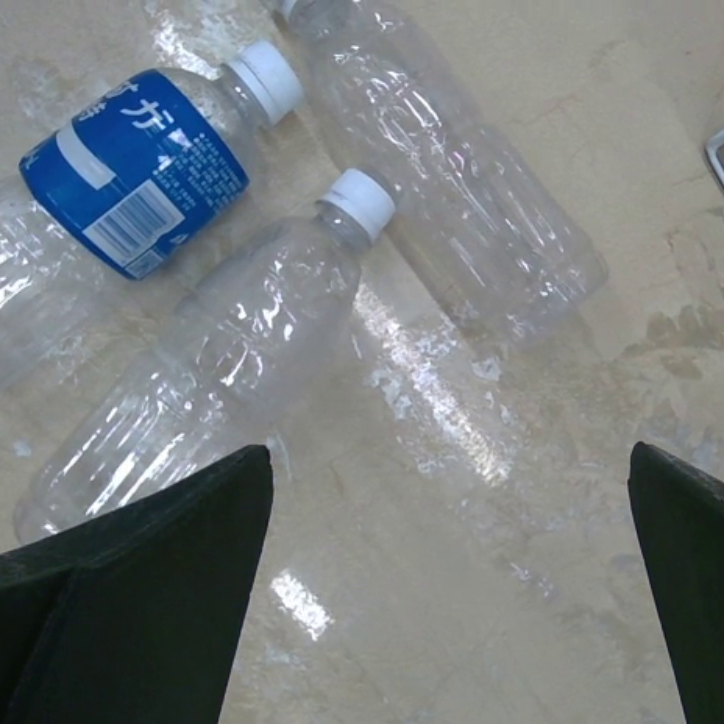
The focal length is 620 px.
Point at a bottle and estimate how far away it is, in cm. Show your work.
Pixel: (244, 344)
Opposite edges: (164, 330), (273, 423)
Span in the image = sqrt((273 - 164)**2 + (423 - 330)**2) = 143 px
Real span ~ 6.3 cm
Distance from the camera = focal length * real span / span in the image = 620 * 6.3 / 143 = 27.3 cm
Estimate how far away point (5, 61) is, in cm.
28.1
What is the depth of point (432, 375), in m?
0.33
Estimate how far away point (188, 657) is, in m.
0.10
